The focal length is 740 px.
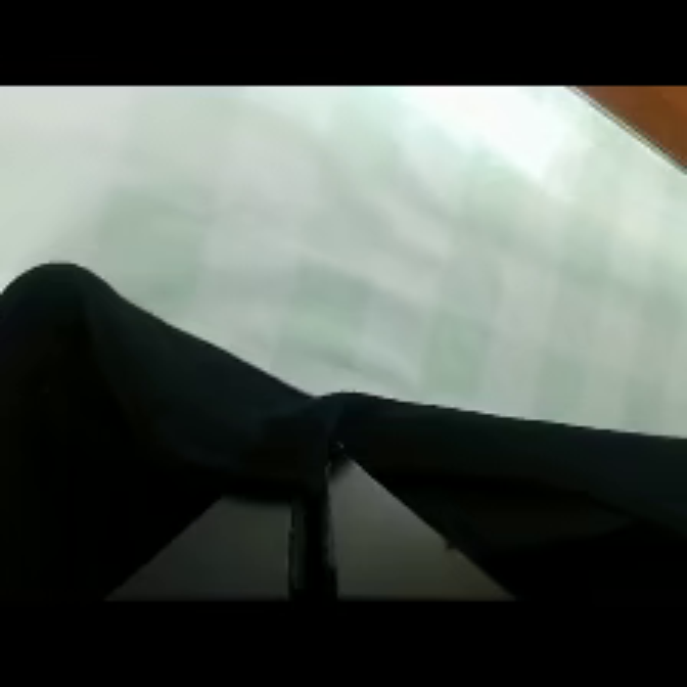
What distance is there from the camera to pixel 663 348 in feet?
1.428

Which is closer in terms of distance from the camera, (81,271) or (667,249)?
(81,271)

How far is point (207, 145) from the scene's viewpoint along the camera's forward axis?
269mm

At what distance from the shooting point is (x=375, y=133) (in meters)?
0.311

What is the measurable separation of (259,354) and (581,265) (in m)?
0.199

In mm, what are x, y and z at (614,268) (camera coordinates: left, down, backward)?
(-162, -48, -406)

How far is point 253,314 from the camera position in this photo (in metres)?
0.282

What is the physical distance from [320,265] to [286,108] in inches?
2.45

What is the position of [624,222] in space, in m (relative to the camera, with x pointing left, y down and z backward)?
(-0.168, -0.074, -0.408)

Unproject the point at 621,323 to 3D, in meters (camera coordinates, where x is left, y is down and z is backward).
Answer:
(-0.168, -0.018, -0.411)

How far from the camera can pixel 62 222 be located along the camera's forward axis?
0.242 meters

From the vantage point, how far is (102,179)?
248mm

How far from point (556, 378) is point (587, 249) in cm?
7.2

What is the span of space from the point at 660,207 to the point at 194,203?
293mm

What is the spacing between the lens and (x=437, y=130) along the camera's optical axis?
33.0 centimetres

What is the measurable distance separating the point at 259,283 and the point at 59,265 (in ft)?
0.245

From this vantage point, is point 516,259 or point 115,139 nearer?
point 115,139

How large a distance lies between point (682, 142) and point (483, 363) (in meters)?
0.204

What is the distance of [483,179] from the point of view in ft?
1.139

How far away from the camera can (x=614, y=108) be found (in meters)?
0.399

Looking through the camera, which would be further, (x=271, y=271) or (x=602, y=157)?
(x=602, y=157)
